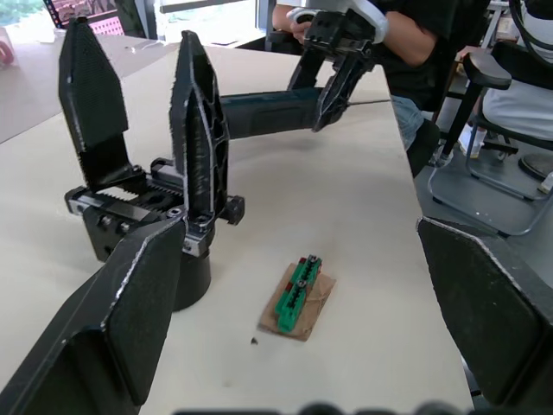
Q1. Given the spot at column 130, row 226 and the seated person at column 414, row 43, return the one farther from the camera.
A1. the seated person at column 414, row 43

